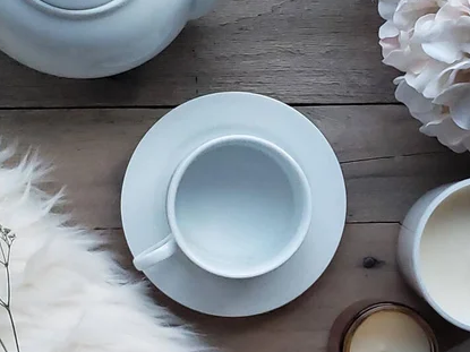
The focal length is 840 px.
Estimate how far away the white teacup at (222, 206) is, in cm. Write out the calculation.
Edge pixels: (136, 267), (302, 171)
Real span: about 18.1 cm
Span in the image = sqrt((302 - 136)^2 + (267 - 171)^2) = 192 px
Distance from the camera = focal length * real span / span in the image = 840 * 18.1 / 192 = 79.2 cm
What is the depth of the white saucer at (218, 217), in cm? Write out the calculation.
Edge pixels: (119, 203), (346, 203)
Real span: about 21.2 cm
Span in the image = 346 - 119 = 227 px
Distance from the camera = focal length * real span / span in the image = 840 * 21.2 / 227 = 78.4 cm
